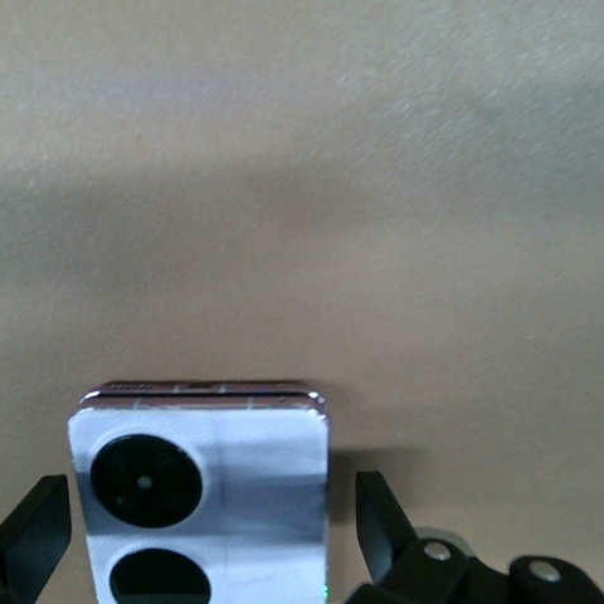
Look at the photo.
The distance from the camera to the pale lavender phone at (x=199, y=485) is 13.5 centimeters.
